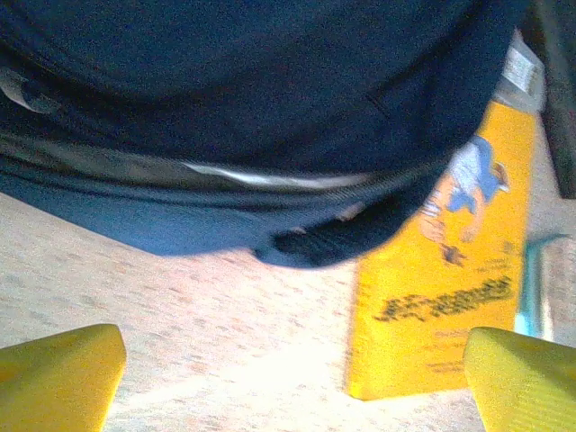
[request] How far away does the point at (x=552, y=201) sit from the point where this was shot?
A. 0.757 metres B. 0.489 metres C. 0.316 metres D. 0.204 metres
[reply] C
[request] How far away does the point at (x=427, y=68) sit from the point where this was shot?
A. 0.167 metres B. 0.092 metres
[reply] A
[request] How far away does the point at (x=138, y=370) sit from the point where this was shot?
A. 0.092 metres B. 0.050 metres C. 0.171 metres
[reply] C
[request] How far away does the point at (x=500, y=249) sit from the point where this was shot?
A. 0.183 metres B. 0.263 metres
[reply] B
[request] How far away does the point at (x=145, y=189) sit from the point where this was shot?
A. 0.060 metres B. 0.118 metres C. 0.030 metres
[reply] B
